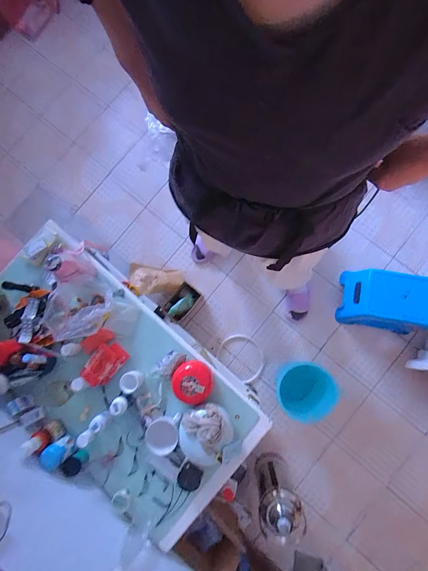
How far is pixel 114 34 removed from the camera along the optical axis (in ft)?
1.31

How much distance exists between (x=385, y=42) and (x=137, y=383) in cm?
96.6

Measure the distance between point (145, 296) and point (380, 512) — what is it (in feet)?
4.85

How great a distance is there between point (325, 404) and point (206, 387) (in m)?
0.57

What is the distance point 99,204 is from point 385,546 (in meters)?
2.13

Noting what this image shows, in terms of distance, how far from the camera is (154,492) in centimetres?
92.7

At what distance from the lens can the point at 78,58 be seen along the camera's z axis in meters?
1.56

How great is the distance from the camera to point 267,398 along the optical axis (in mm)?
1384

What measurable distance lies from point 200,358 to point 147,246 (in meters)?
0.76

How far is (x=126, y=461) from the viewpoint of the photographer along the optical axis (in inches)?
37.38

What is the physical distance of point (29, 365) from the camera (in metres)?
0.92

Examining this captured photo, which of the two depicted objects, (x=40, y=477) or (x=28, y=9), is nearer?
(x=40, y=477)

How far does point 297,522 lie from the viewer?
977 mm

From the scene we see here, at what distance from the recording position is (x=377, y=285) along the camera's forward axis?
1159 mm

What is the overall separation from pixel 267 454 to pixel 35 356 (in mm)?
1066

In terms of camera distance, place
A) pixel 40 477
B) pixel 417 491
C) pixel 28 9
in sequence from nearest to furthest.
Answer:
pixel 40 477, pixel 417 491, pixel 28 9

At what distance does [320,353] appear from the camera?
4.460 feet

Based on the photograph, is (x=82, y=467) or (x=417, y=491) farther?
(x=417, y=491)

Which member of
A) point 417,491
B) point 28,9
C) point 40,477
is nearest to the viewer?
point 40,477

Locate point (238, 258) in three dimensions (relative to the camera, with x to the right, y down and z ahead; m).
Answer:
(0.127, -0.142, 1.449)

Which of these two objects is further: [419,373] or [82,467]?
[419,373]

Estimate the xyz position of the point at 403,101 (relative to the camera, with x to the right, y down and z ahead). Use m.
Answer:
(0.143, -0.139, 0.212)

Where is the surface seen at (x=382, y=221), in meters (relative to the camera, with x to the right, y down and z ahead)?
(0.843, -0.322, 1.404)
